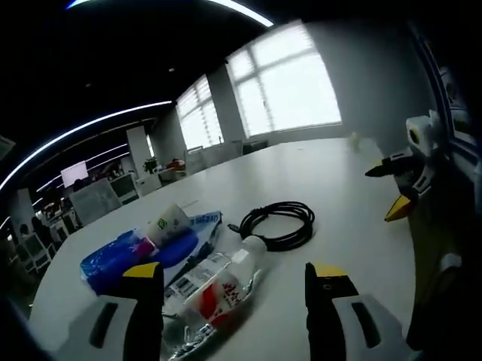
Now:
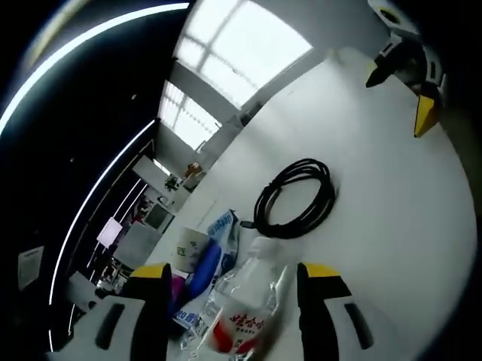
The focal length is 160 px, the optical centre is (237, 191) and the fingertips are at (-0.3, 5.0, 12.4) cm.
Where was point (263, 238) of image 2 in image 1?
[255, 238]
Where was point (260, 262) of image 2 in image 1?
[250, 253]
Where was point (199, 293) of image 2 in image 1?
[170, 266]
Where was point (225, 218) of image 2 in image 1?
[211, 216]
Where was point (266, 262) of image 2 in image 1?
[253, 256]
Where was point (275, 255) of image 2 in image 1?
[260, 254]
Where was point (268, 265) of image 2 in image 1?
[254, 259]
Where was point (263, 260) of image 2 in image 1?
[251, 254]
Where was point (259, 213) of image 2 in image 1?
[245, 224]
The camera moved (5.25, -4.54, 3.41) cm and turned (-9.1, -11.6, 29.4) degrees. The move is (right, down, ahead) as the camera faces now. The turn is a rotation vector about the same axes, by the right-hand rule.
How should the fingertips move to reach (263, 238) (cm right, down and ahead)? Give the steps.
Same point in image 1: (255, 238)
Lens distortion: small
With the camera's turn undone = (255, 238) rotated by (9.1, 11.6, -29.4) degrees = (302, 191)
Disparity in y = 191 - 238 = -47 px
Pixels from centre = 191 - 191 = 0 px
Depth = (focal length * move down - pixels from centre * move ahead) / disparity = (160 * (-4.54) - 0 * 3.41) / (-47) = (-726.4 - 0) / (-47) = -726.4 / (-47) = 15.5 cm
Right of the camera ~ 2.6 cm
Down from the camera ~ 4.7 cm
From the fingertips = (right, down, depth) - fingertips = (2.6, 4.7, 15.5) - (-0.3, 5.0, 12.4) = (2.9, -0.3, 3.1) cm
If I closed now, would that point be between the fingertips? no
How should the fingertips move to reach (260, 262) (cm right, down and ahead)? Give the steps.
Same point in image 1: (250, 253)
Lens distortion: small
With the camera's turn undone = (250, 253) rotated by (9.1, 11.6, -29.4) degrees = (304, 206)
Disparity in y = 206 - 262 = -56 px
Pixels from centre = 206 - 191 = 15 px
Depth = (focal length * move down - pixels from centre * move ahead) / disparity = (160 * (-4.54) - 15 * 3.41) / (-56) = (-726.4 - 51.15) / (-56) = -777.55 / (-56) = 13.9 cm
Right of the camera ~ 2.1 cm
Down from the camera ~ 6.7 cm
From the fingertips = (right, down, depth) - fingertips = (2.1, 6.7, 13.9) - (-0.3, 5.0, 12.4) = (2.4, 1.7, 1.5) cm
If I closed now, would that point be between the fingertips? maybe
